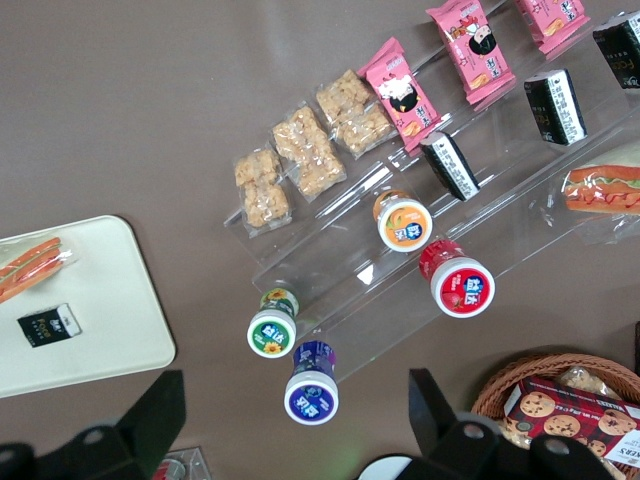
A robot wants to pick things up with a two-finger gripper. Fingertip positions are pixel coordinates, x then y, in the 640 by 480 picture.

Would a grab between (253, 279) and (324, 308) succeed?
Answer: No

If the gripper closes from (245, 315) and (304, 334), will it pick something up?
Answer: Yes

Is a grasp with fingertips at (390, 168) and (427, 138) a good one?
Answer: No

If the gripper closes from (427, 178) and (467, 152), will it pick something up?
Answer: Yes

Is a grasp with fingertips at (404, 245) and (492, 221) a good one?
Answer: No

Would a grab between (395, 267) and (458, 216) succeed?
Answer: No

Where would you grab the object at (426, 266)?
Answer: [[423, 300], [487, 255]]

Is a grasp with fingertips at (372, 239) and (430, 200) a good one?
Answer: Yes

